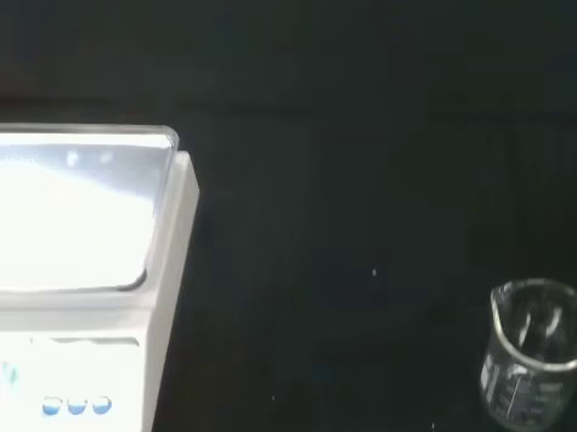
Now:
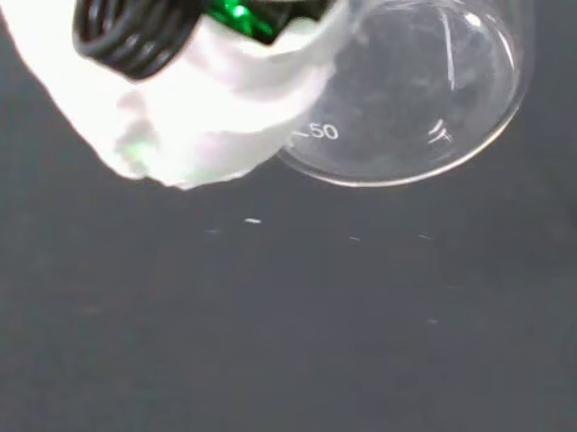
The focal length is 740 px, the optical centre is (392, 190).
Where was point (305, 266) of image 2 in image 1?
[395, 303]
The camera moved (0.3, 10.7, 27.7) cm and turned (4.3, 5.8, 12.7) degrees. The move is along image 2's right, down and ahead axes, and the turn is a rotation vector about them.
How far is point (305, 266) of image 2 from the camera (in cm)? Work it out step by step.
Same point in image 1: (395, 303)
Lens distortion: small
Corrected for the turn = (395, 303) rotated by (-4.3, -5.8, -12.7) degrees = (351, 365)
Disparity in y = 365 - 266 = 99 px
Pixels from centre = 365 - 190 = 175 px
Depth = (focal length * move down - pixels from centre * move ahead) / disparity = (740 * 10.7 - 175 * 27.7) / 99 = (7918 - 4847.5) / 99 = 3070.5 / 99 = 31.0 cm
